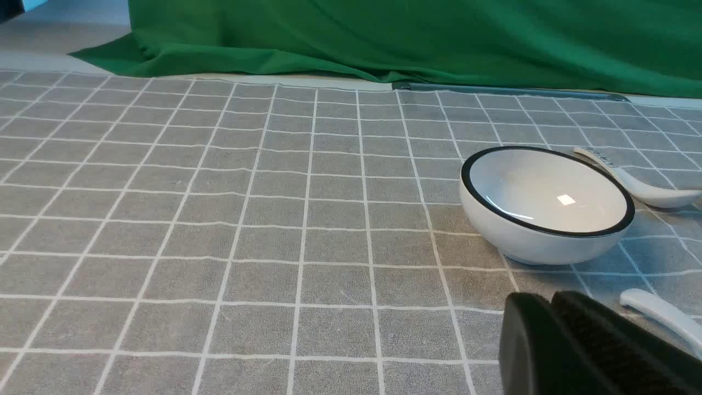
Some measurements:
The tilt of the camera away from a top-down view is 56°.
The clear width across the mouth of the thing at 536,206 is 10 cm.
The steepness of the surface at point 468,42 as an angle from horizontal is 89°.
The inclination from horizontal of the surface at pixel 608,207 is 51°.
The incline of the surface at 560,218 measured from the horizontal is 31°.
